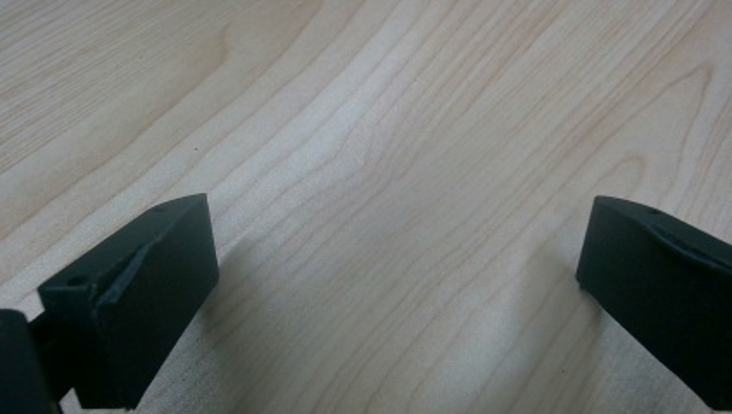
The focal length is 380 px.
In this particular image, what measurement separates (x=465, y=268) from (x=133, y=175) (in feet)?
0.328

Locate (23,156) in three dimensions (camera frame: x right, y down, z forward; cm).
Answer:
(-10.3, -1.5, 11.2)

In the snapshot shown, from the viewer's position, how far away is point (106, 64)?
0.412 feet

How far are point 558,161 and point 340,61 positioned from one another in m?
0.078

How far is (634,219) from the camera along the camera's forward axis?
0.237 ft

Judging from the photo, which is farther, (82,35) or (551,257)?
(82,35)

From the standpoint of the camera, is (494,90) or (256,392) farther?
(494,90)

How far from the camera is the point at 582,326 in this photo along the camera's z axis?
0.309ft

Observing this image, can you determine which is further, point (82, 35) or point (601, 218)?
point (82, 35)

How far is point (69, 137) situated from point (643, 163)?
178 millimetres

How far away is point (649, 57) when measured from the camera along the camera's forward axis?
0.132 meters

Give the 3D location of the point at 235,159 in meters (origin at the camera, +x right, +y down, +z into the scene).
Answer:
(-0.039, -0.014, 0.113)

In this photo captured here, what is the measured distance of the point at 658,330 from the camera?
7.0cm

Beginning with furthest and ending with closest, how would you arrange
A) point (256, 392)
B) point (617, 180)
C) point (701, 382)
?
point (617, 180) → point (256, 392) → point (701, 382)

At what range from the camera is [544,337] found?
0.093 m

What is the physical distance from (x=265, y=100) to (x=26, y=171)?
7.3 centimetres

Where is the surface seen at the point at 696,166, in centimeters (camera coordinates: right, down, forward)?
(10.2, -1.2, 11.4)

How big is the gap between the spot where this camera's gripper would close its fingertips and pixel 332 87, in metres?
0.052

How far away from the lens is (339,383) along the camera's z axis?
89mm

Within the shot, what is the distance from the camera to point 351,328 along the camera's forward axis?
0.309ft

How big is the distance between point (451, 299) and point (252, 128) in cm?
7.8

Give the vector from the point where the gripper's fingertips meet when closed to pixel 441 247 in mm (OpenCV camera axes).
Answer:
(10, 5, -10)

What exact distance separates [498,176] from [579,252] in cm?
3.0

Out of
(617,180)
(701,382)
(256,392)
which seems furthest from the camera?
(617,180)

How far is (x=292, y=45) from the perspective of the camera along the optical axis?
13.0 cm

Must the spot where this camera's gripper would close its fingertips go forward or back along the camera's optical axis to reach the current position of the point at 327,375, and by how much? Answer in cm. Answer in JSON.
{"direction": "back", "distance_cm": 2.3}

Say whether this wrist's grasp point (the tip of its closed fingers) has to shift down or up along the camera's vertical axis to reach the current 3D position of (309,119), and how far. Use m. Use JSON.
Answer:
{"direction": "up", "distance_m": 0.034}
